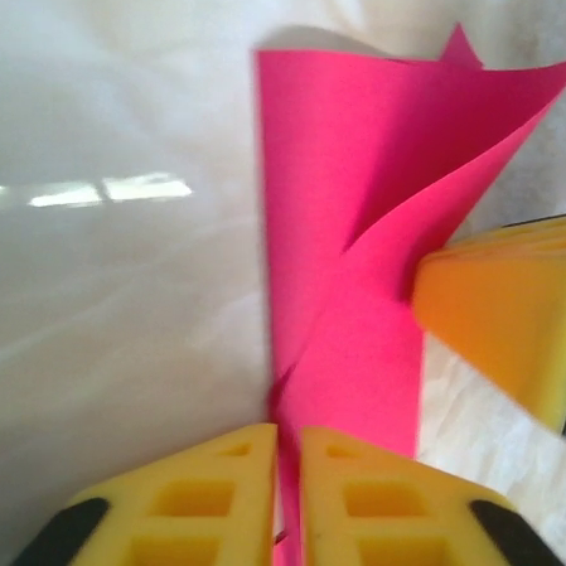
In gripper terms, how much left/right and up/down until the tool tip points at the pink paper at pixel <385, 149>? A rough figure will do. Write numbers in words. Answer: Right by two centimetres, up by five centimetres.
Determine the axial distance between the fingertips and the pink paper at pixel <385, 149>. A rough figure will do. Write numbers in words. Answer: Three centimetres.
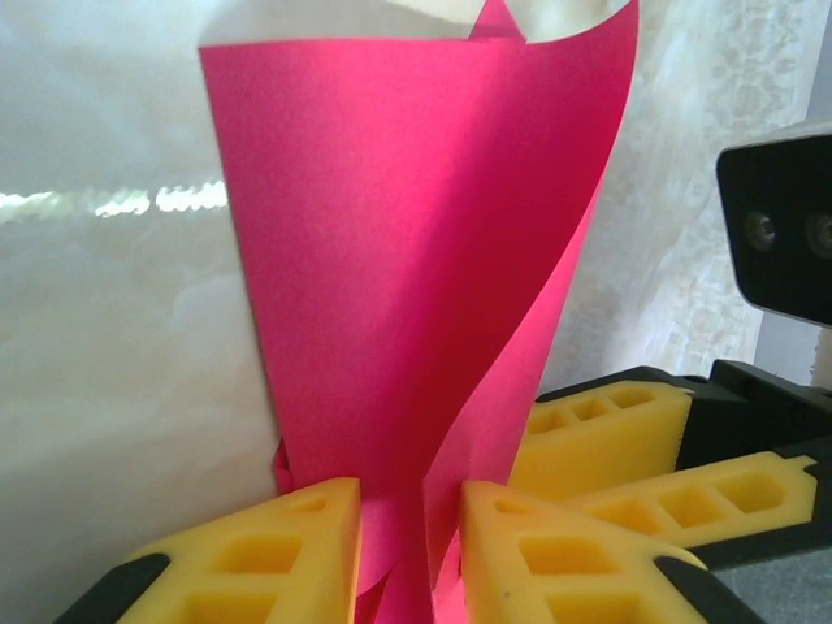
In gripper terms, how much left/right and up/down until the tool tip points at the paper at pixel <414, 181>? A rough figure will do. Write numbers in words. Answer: Right by zero centimetres, up by five centimetres.
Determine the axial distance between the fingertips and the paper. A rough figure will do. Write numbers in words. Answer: Two centimetres.
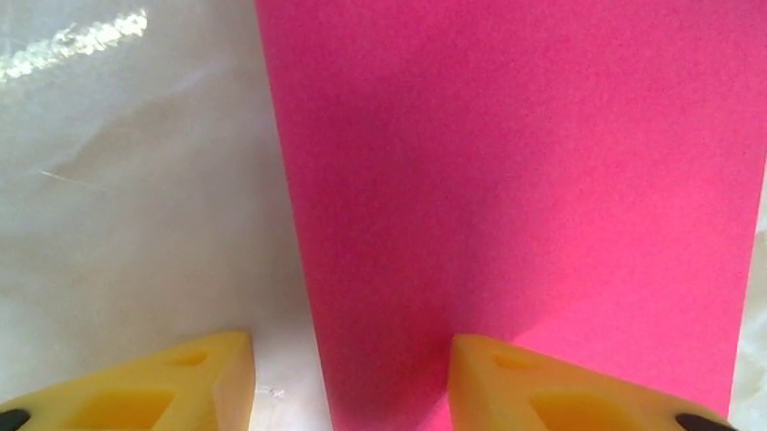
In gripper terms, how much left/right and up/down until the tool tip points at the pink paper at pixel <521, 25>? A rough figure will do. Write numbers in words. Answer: Right by three centimetres, up by six centimetres.
